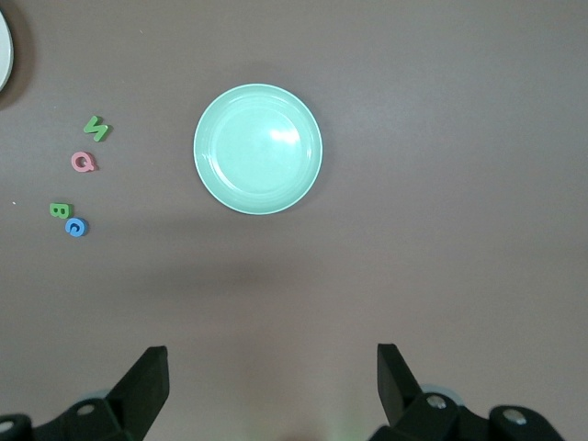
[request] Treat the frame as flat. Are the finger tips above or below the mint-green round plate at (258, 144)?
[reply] In the frame, the finger tips are below the mint-green round plate at (258, 144).
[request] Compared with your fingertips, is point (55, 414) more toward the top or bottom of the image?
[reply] Point (55, 414) is nearer the bottom of the image than the fingertips.
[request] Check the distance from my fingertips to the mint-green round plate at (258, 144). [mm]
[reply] From the end effector fingertips to the mint-green round plate it is 444 millimeters.
